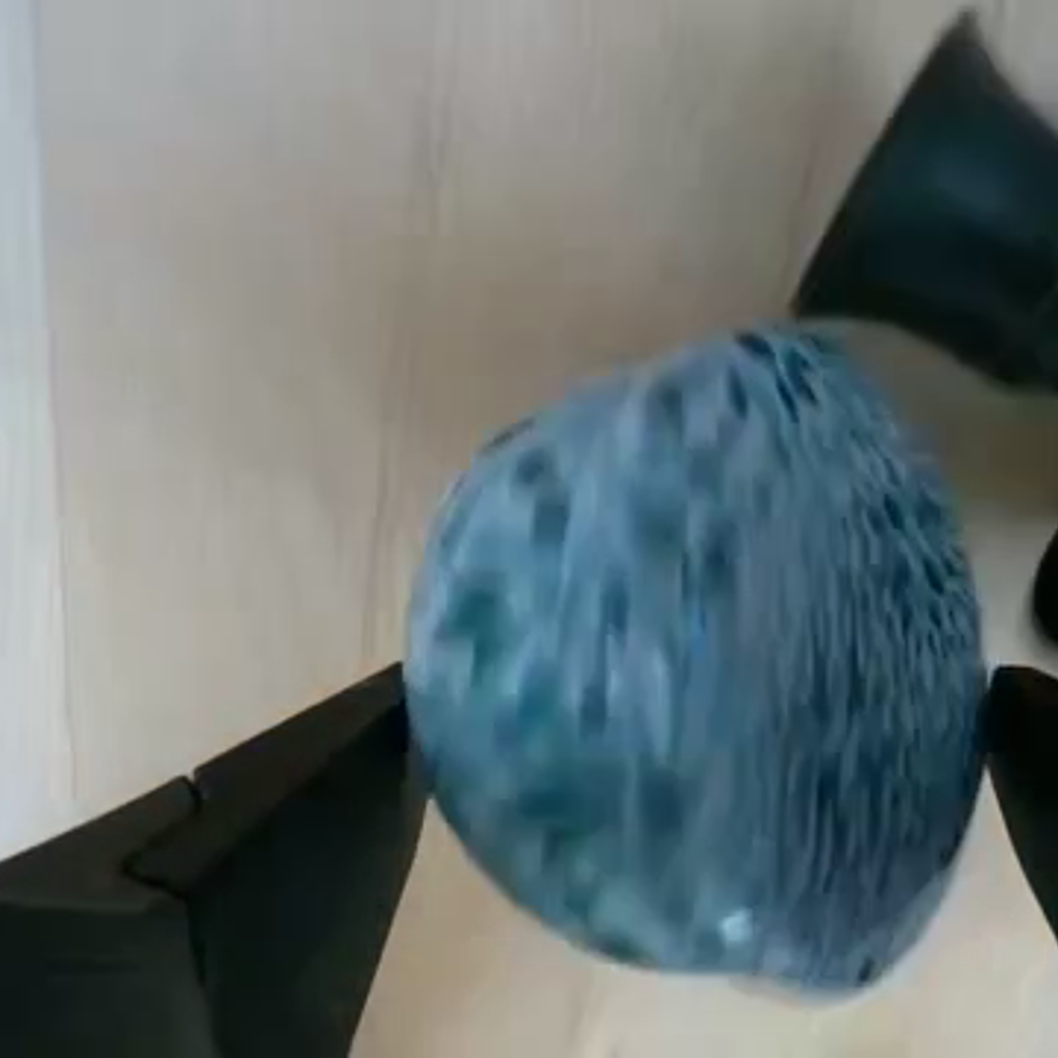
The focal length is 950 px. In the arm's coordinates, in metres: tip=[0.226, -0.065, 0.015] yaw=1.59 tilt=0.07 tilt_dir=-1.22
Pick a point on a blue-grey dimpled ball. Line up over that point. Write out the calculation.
Blue-grey dimpled ball: at (683, 662)
Spot straight below the gripper: (708, 704)
Offset right in the picture ≈ -0.003 m
Offset up in the picture ≈ 0.020 m
Picture right, in the arm's axes = (cos(yaw), sin(yaw)) = (cos(1.59), sin(1.59)) = (-0.019, 1.000)
Picture up, in the arm's axes = (-sin(yaw), cos(yaw)) = (-1.000, -0.019)
Move = offset right × picture right + offset up × picture up = -0.003 × (-0.019, 1.000) + 0.020 × (-1.000, -0.019) = (-0.020, -0.003) m
Target = tip + move = (0.226, -0.065) + (-0.020, -0.003) = (0.206, -0.068) m
Length of the move = √((-0.020)² + (-0.003)²) = 0.02022 m
Lined up to begin with (within 0.02 m)? 0.02022 ≥ 0.02, so no
